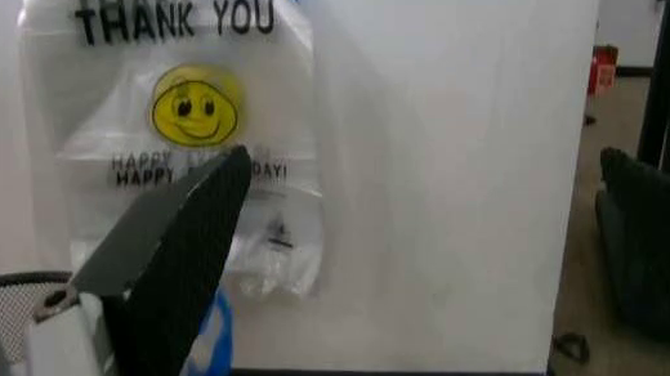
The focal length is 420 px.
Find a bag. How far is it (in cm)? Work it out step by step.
Pixel: (165, 56)
Opposite edges: (24, 92), (313, 76)
Apparent size = sqrt((313 - 24)**2 + (92 - 76)**2) = 289 px
True size ~ 31.7 cm
Distance = focal length * true size / apparent size = 420 * 31.7 / 289 = 46.1 cm
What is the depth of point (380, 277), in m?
0.602
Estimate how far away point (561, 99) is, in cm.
54.1
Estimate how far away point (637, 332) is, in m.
0.791
